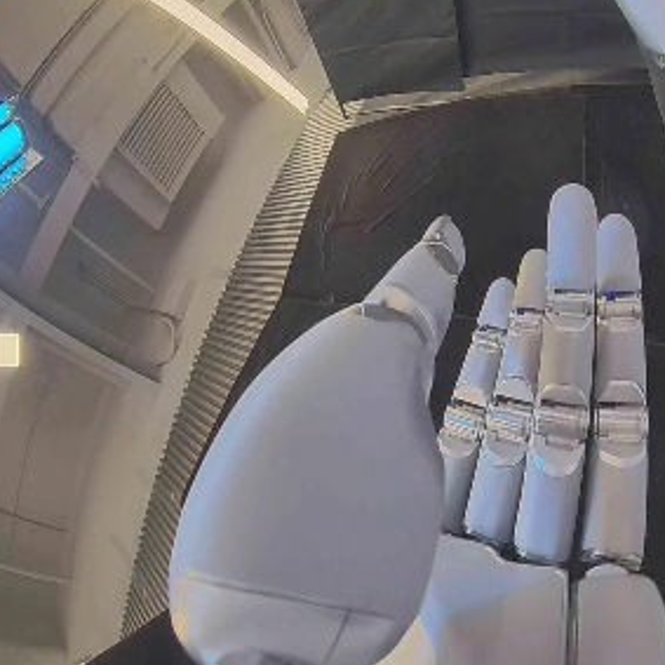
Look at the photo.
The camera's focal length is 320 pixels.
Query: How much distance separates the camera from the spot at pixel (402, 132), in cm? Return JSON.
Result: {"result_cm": 118.5}
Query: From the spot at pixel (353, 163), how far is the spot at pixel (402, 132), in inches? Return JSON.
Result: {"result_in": 9.2}
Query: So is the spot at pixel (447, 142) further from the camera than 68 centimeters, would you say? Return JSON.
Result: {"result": true}
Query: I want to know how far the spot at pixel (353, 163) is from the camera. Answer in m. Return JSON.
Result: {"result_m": 1.299}
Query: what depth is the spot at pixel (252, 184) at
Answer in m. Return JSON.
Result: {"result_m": 1.866}
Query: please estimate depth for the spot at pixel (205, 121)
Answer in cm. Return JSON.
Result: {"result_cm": 188.5}
